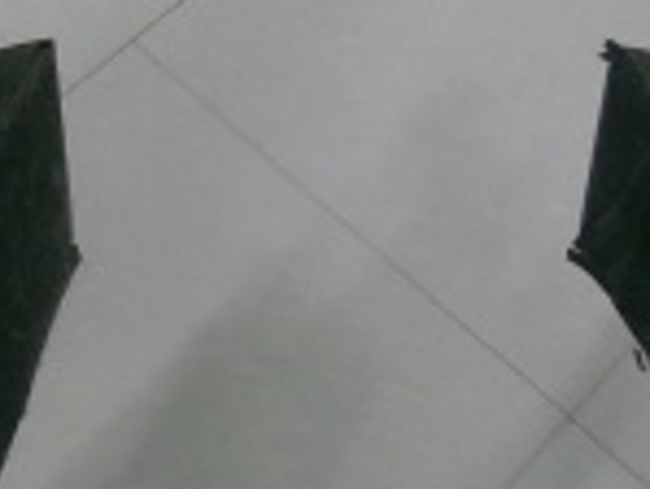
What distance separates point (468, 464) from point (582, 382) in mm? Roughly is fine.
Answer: 20 millimetres
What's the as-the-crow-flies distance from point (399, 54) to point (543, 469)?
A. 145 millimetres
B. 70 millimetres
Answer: B.
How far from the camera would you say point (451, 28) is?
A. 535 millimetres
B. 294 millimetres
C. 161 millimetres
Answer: C.
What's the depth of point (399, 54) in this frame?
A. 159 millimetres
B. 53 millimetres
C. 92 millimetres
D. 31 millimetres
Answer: A.
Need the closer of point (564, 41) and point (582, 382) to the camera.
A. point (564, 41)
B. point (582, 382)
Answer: B.
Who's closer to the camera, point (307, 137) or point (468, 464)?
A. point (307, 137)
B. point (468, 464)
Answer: B.
